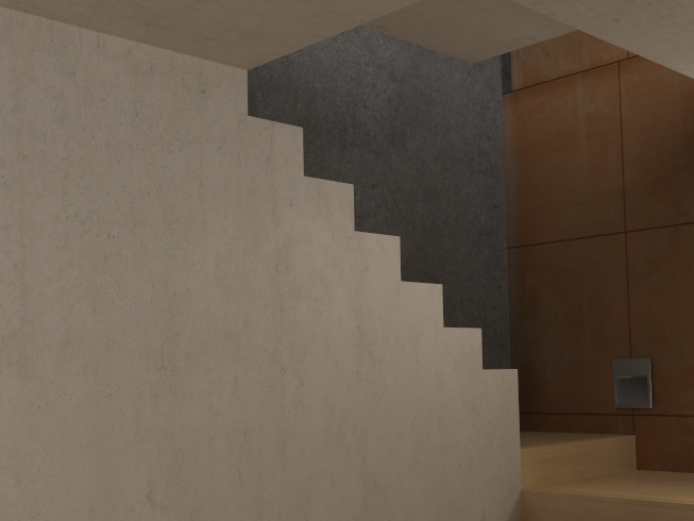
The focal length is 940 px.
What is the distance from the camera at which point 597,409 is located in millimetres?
5042

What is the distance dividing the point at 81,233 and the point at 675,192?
10.4 ft

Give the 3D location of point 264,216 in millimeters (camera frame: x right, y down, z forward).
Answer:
(-290, -154, 3332)

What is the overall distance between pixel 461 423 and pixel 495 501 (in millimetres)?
407

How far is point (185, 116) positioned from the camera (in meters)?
3.15

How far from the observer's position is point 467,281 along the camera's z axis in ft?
17.4

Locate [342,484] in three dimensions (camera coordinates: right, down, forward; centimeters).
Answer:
(-2, 83, 345)

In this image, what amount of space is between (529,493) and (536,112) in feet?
7.72

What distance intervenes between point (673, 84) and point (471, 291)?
5.02ft

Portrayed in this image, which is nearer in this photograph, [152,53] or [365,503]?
[152,53]

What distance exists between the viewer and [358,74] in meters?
4.87

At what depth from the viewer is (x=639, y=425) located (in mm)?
4855

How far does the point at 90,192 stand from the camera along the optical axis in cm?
289

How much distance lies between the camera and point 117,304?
2.91 m

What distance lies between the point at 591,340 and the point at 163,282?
2859 mm

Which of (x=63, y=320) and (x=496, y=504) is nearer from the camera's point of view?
(x=63, y=320)

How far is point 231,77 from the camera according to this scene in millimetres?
3296

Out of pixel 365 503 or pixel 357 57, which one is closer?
pixel 365 503

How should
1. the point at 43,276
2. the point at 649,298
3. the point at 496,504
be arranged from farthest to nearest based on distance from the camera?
the point at 649,298
the point at 496,504
the point at 43,276

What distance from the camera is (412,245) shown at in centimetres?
502

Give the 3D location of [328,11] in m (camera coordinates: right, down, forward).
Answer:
(-0.05, -0.73, 2.82)

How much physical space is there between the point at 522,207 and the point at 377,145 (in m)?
1.10

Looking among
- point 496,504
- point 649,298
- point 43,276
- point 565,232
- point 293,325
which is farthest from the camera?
point 565,232
